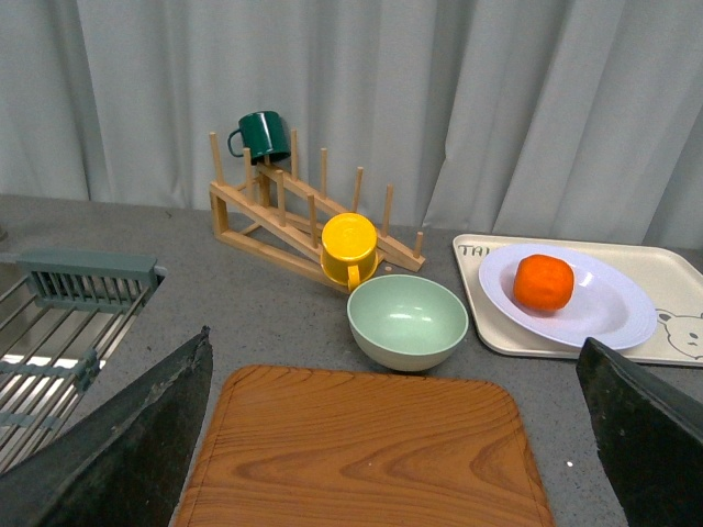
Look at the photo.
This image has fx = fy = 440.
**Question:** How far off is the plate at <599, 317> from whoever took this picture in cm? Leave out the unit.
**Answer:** 59.1

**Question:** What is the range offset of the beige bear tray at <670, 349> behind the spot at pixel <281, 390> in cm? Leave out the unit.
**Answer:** 10.3

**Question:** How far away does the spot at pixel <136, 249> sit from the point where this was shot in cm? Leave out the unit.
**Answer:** 67.3

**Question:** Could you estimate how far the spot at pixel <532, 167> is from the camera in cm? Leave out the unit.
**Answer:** 69.6

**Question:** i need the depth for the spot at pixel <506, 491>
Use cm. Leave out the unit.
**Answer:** 37.1

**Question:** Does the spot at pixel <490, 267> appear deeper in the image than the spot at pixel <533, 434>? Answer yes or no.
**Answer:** yes

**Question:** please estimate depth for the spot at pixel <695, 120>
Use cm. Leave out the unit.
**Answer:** 67.3

